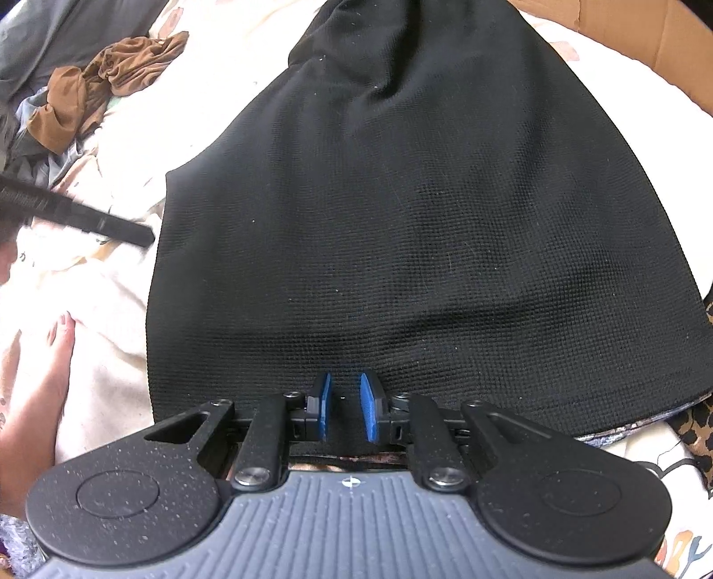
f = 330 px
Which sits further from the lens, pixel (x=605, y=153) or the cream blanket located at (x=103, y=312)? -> cream blanket located at (x=103, y=312)
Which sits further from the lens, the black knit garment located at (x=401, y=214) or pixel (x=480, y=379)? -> black knit garment located at (x=401, y=214)
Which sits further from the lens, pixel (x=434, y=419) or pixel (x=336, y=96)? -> pixel (x=336, y=96)
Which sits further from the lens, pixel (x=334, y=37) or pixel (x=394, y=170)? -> pixel (x=334, y=37)
